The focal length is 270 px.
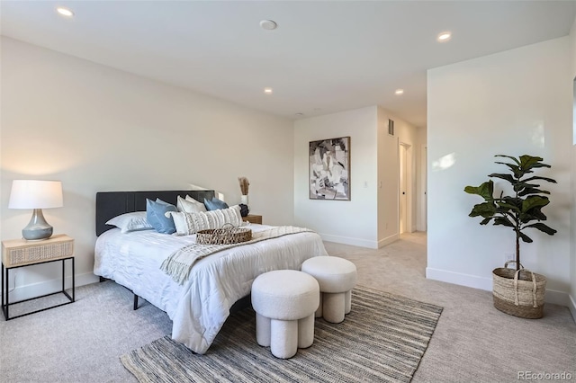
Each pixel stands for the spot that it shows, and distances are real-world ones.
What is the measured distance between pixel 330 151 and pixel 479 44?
299 cm

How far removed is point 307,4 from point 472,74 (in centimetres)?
217

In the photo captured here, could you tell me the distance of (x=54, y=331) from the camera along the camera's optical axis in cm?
216

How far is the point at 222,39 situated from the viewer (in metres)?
2.65

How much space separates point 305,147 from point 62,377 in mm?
5019

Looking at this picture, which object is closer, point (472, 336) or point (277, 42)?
point (472, 336)

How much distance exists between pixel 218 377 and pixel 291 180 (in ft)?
15.1

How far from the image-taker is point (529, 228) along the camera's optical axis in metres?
2.77

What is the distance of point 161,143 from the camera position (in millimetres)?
3781

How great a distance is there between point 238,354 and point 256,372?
0.23 meters

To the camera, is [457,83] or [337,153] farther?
[337,153]

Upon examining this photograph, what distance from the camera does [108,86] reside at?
3.29m

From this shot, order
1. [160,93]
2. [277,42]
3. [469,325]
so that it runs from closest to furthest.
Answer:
1. [469,325]
2. [277,42]
3. [160,93]

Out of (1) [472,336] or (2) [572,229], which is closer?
(1) [472,336]

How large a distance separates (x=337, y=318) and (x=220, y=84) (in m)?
3.33

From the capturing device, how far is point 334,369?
1.69m

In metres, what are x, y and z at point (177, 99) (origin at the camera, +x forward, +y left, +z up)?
(3.94, 1.60, 1.34)

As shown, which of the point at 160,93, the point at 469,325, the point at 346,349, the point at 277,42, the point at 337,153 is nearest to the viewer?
the point at 346,349

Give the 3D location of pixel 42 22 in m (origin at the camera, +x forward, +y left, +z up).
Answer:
(2.42, 2.18, 1.50)

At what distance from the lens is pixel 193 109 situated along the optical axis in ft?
13.6

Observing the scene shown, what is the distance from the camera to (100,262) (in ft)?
9.91

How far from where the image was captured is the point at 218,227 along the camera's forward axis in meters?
2.97

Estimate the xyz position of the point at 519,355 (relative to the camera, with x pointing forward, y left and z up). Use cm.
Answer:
(185, -158, -112)
